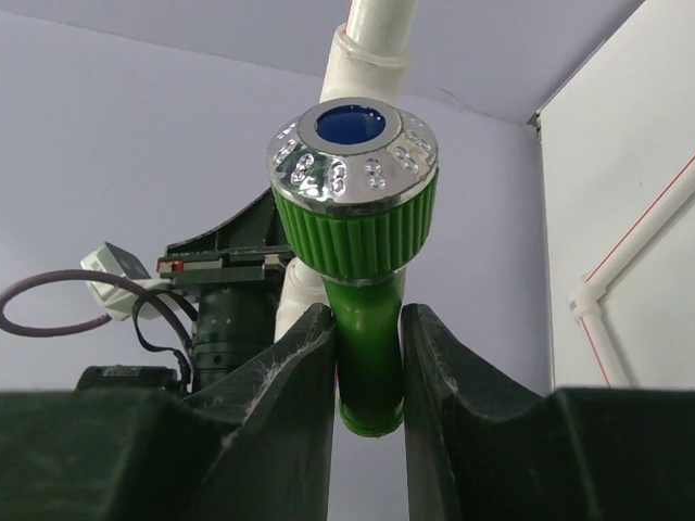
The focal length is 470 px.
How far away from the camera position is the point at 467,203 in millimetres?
778

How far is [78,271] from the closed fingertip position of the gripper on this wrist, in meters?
0.264

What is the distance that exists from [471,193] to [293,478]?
0.762 m

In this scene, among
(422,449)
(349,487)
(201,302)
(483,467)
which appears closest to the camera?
(483,467)

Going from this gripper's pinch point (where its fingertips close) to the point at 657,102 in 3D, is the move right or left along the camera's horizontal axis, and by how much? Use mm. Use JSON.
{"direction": "right", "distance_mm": 354}

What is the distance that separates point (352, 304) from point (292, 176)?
0.123 feet

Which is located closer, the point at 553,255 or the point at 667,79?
the point at 667,79

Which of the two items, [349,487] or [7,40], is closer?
[349,487]

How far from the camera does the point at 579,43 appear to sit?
66.0 cm

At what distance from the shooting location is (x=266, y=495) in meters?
0.061

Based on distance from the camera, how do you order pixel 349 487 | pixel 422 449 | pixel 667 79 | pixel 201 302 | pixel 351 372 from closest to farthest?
pixel 422 449, pixel 351 372, pixel 201 302, pixel 667 79, pixel 349 487

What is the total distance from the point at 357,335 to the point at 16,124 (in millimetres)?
743

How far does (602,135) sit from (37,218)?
2.499ft

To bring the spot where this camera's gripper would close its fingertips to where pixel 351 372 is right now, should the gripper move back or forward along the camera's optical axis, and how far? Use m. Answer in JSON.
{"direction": "back", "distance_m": 0.019}

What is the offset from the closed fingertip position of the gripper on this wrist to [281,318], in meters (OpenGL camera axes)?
(-0.050, -0.020, -0.158)

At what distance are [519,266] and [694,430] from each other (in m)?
0.774

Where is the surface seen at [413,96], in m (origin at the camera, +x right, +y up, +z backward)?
(0.116, 0.289, -0.815)

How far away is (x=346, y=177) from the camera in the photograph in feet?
0.324

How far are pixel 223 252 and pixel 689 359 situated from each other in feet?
1.455

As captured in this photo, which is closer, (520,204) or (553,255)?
(553,255)

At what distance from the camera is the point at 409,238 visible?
0.107 meters

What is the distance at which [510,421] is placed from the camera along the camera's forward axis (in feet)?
0.140

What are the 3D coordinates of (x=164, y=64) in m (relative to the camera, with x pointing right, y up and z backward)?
(-0.284, 0.306, -0.746)

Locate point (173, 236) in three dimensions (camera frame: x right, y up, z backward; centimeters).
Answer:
(-24.0, 3.4, -66.6)

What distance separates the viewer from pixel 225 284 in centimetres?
32.8

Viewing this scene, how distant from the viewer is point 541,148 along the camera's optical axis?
0.803 metres

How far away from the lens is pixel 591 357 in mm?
569
